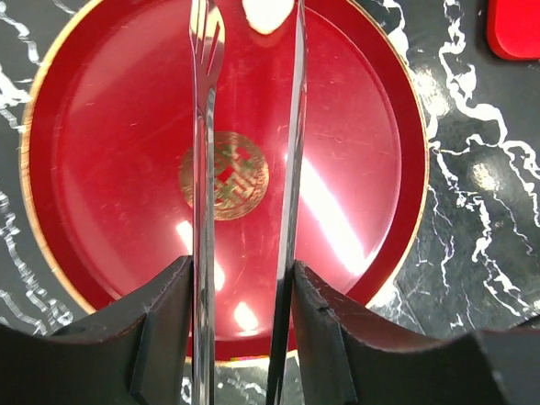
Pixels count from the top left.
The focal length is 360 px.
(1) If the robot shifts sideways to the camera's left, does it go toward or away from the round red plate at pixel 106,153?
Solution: toward
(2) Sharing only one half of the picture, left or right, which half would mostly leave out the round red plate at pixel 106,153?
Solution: right
